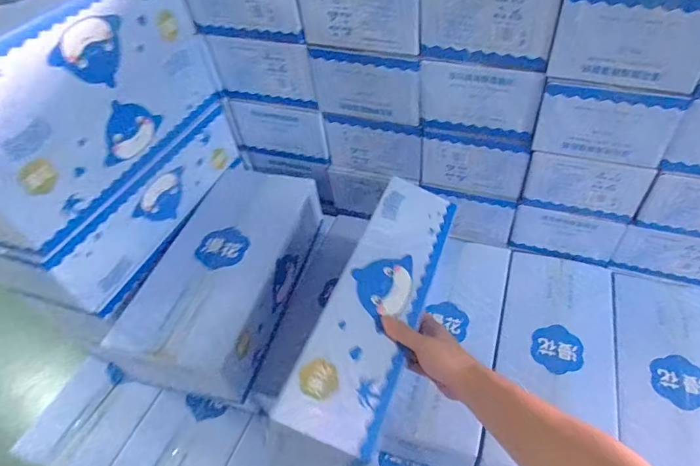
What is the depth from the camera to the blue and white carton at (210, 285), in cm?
74.7
